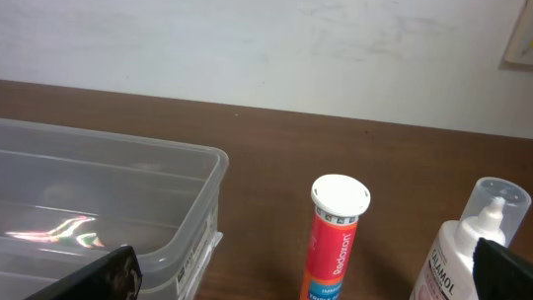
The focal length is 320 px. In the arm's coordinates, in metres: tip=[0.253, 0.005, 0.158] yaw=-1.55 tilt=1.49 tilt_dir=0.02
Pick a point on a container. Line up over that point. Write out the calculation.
Container: at (89, 191)
Spot straight below the gripper: below the picture
Gap right in the picture ~ -0.194 m
Gap up in the picture ~ 0.190 m
Picture right, in the arm's axes = (cos(yaw), sin(yaw)) = (cos(-1.55), sin(-1.55)) = (0.021, -1.000)
Picture up, in the arm's axes = (-sin(yaw), cos(yaw)) = (1.000, 0.021)
Move = gap right * picture right + gap up * picture up = -0.194 * (0.021, -1.000) + 0.190 * (1.000, 0.021) = (0.186, 0.198) m
Goal = tip + move = (0.253, 0.005) + (0.186, 0.198) = (0.439, 0.203) m
Distance to move = sqrt(0.186**2 + 0.198**2) = 0.272 m
Lined up to begin with (within 0.02 m)? 0.272 >= 0.02, so no
